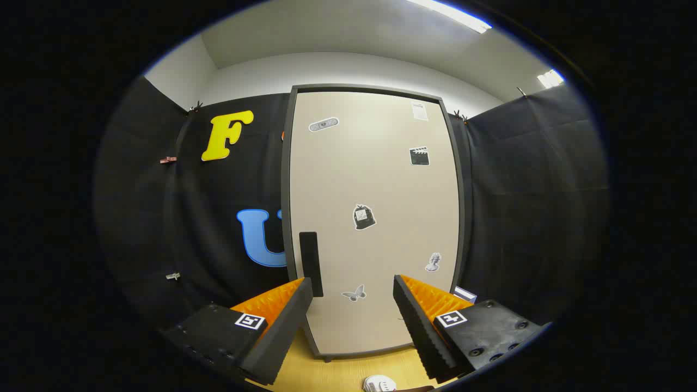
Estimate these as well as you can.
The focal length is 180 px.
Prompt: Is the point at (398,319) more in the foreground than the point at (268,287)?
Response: Yep.

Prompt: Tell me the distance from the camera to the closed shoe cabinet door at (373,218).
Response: 12.8 inches.

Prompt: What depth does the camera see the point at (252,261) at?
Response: 26.3 inches.

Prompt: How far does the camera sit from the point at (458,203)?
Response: 13.9 inches.

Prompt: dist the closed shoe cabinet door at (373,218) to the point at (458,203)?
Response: 8.1 inches.

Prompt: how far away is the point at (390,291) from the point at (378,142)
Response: 13.7 inches.

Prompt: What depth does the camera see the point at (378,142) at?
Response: 13.3 inches.

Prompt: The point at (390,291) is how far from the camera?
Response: 12.6 inches.

